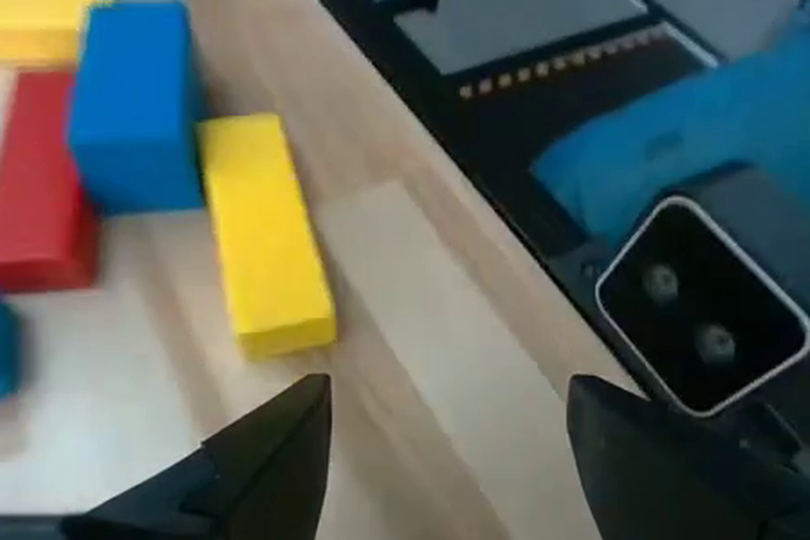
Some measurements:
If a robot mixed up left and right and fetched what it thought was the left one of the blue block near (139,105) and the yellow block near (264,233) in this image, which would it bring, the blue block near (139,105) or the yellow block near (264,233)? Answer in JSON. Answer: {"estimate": "the yellow block"}
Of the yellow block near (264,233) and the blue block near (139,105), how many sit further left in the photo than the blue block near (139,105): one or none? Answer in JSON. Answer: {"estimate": "none"}
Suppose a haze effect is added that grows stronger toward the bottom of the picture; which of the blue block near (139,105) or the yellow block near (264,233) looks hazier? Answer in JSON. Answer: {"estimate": "the yellow block"}
